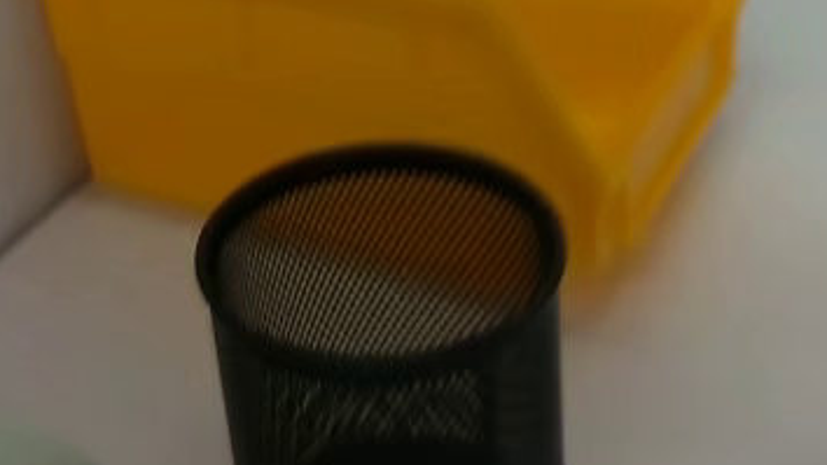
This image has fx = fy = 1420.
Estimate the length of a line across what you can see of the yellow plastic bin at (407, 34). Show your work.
True span ≈ 24.1 cm
Edge pixels: (45, 4), (732, 61)
Apparent span = √((732 − 45)² + (61 − 4)²) = 689 px
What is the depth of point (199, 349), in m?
0.452
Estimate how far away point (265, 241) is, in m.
0.351
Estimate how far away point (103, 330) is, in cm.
46.6
